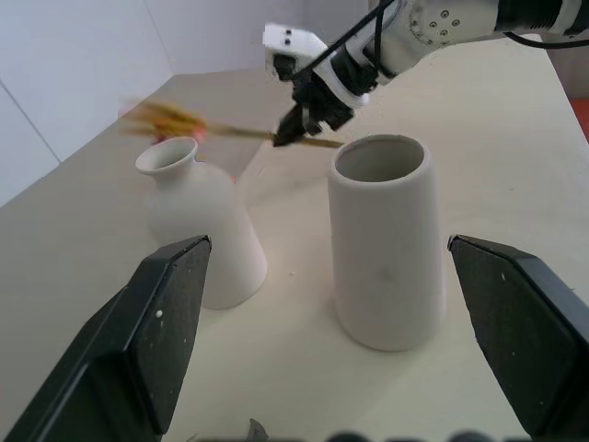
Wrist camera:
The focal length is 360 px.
Input: Could you estimate how far pixel (x=43, y=107) is from the camera?
Output: 63.8 cm
Input: Distance, pixel (x=292, y=122) to pixel (x=562, y=24)?
Output: 24.5 cm
Input: Pixel (x=292, y=122) is how far from the camera?
Output: 39.8 cm
Input: Compare the depth of pixel (x=318, y=341) and pixel (x=334, y=50). Which is farther?
Output: pixel (x=334, y=50)
Input: Between pixel (x=389, y=135) and pixel (x=562, y=24), what's closest to the camera?
Output: pixel (x=389, y=135)
Input: Pixel (x=519, y=383) — depth?
Output: 7.4 cm
